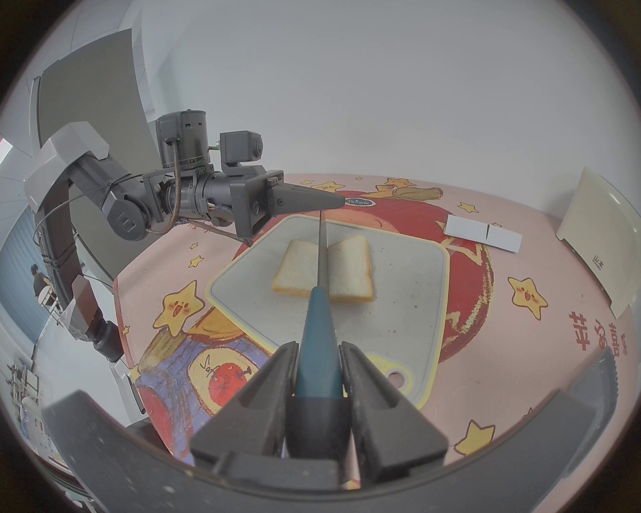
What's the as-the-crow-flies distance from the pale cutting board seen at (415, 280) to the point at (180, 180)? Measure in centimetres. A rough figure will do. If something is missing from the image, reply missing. 26 centimeters
